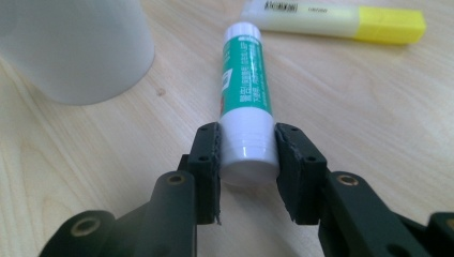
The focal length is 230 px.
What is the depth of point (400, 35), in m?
0.153
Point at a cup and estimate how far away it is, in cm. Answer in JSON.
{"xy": [76, 43], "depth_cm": 11.3}
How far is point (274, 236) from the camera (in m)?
0.103
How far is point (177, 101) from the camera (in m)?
0.145
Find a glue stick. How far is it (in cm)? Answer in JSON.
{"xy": [250, 163], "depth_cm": 8.4}
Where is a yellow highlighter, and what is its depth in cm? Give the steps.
Pixel: (373, 24)
Edge pixels: (241, 14), (426, 28)
Apparent size = sqrt((426 - 241)^2 + (28 - 14)^2) = 186 px
Actual size: about 12.0 cm
Distance = focal length * actual size / apparent size = 230 * 12.0 / 186 = 14.8 cm
